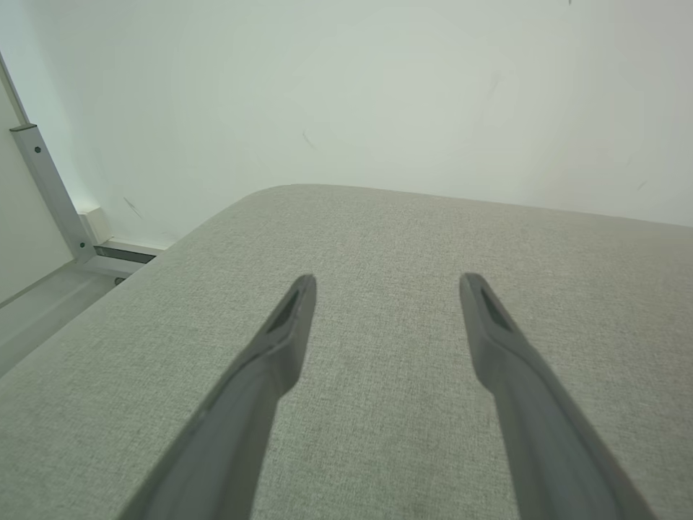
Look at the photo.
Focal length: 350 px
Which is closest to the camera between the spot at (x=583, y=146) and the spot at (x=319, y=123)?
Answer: The spot at (x=583, y=146), it seems.
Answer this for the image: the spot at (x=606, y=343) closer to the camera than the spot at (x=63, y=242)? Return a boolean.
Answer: true
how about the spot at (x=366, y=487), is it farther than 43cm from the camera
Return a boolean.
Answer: false
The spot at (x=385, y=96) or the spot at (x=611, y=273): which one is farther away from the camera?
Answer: It's the spot at (x=385, y=96).
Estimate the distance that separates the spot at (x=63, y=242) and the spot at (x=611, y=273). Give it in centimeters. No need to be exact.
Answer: 101cm
